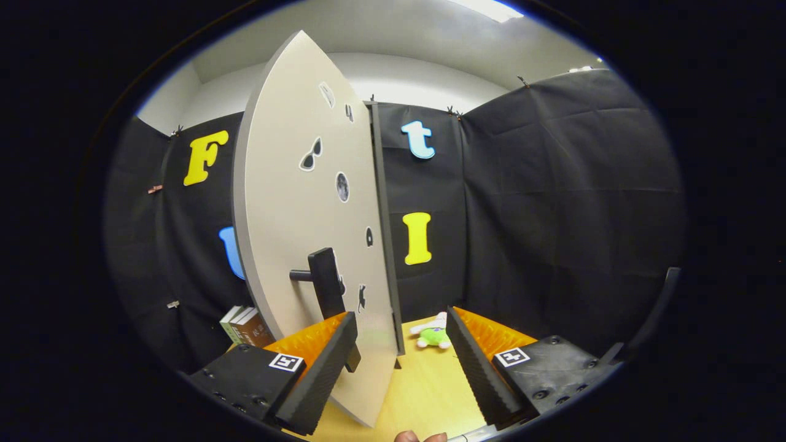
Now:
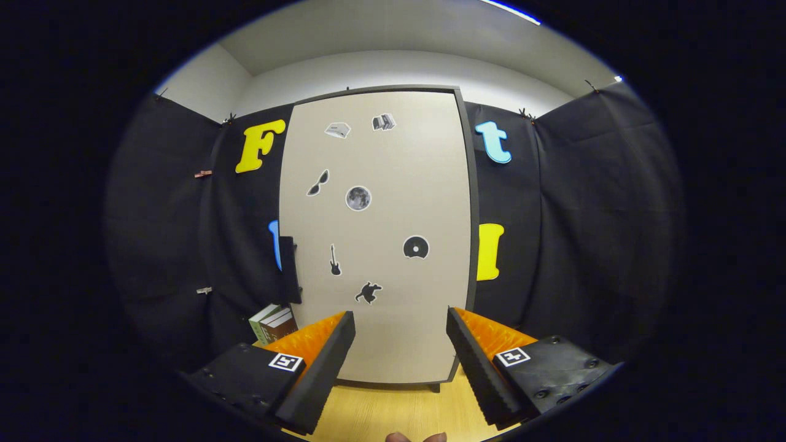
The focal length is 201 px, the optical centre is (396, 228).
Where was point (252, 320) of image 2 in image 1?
[222, 322]
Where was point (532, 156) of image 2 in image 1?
[456, 149]
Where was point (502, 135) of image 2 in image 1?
[427, 132]
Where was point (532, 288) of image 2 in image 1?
[467, 268]
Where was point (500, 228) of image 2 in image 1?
[426, 216]
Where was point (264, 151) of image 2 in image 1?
[209, 162]
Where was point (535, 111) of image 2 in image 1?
[463, 107]
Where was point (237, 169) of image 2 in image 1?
[185, 182]
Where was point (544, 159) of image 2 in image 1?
[467, 152]
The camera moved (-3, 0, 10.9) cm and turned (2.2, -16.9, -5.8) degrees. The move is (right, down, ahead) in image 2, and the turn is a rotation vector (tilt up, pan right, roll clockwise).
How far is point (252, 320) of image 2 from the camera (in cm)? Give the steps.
Same point in image 1: (222, 322)
Lens distortion: too large to triangulate
Estimated depth ≈ 44.8 cm
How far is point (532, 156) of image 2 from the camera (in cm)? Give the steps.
Same point in image 1: (456, 149)
Lens distortion: too large to triangulate
Estimated depth ≈ 88.5 cm
